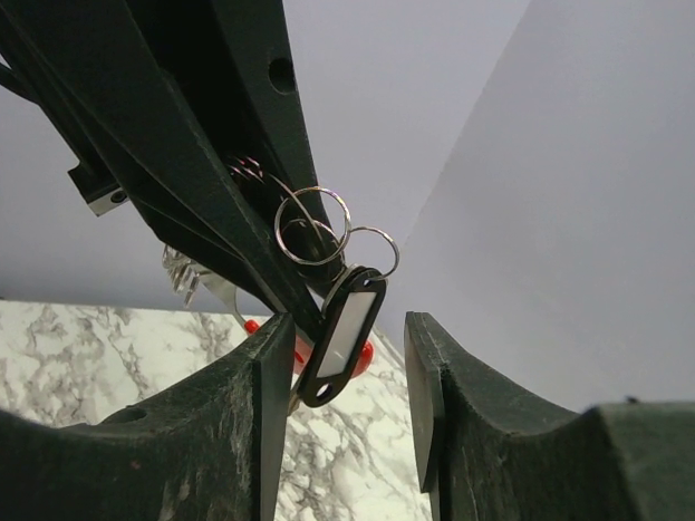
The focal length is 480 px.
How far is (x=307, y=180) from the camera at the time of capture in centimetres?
14.5

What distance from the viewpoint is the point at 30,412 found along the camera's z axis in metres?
0.513

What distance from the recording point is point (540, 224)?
0.752m

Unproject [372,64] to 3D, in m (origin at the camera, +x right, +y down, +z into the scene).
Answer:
(0.039, -0.304, 0.747)

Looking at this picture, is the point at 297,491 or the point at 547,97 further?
the point at 547,97

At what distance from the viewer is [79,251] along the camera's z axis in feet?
2.271

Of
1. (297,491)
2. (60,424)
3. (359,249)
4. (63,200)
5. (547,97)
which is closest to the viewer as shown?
(60,424)

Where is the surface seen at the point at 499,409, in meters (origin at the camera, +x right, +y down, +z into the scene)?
(0.023, 0.023, 0.073)

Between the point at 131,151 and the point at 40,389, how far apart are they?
53.2cm

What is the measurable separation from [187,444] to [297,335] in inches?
3.71

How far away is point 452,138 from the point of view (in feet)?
2.984

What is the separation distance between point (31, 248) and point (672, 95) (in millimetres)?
873

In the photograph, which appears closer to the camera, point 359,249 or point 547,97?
point 547,97

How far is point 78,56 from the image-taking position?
0.106 m

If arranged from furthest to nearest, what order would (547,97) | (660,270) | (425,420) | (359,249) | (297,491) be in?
(359,249) → (547,97) → (660,270) → (297,491) → (425,420)

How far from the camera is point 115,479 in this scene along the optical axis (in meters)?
0.051

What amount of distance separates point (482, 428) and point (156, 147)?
10.3 cm

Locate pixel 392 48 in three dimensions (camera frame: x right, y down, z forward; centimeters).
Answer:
(7.0, -33.0, 74.9)

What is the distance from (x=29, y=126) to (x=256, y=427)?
63.3cm

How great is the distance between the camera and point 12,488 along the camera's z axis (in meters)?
0.038

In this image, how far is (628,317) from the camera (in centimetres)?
63.2

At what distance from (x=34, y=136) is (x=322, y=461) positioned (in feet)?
1.746

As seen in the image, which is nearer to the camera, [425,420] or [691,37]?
[425,420]
